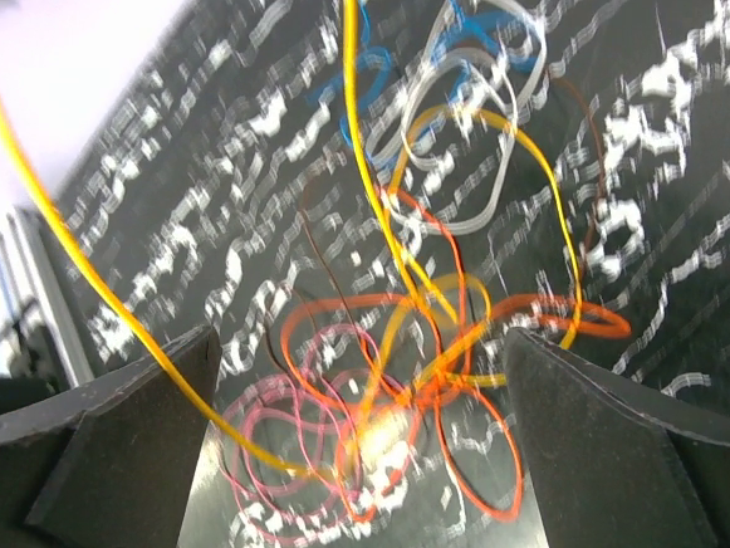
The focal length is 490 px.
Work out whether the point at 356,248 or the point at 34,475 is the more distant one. Looks like the point at 356,248.
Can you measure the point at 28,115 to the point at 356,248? 50.6 centimetres
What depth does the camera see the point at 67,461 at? Approximately 7.4 centimetres.
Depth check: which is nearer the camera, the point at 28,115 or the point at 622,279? The point at 622,279, by the look of it.
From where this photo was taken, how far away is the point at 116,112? Estimated at 58.6 centimetres.
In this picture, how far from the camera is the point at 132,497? About 9.4 centimetres.
